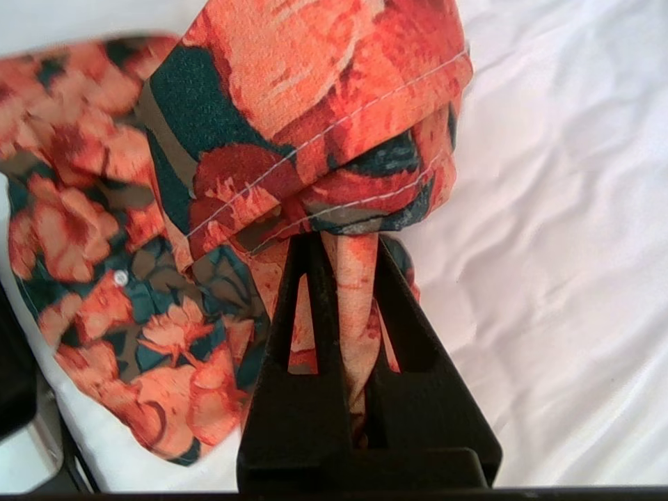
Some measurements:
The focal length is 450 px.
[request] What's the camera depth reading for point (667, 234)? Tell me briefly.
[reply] Point (667, 234) has a depth from the camera of 15.3 inches.
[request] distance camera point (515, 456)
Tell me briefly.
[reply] In camera coordinates, point (515, 456) has a depth of 15.0 inches.
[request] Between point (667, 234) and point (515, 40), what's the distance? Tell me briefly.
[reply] The straight-line distance between point (667, 234) and point (515, 40) is 8.2 inches.
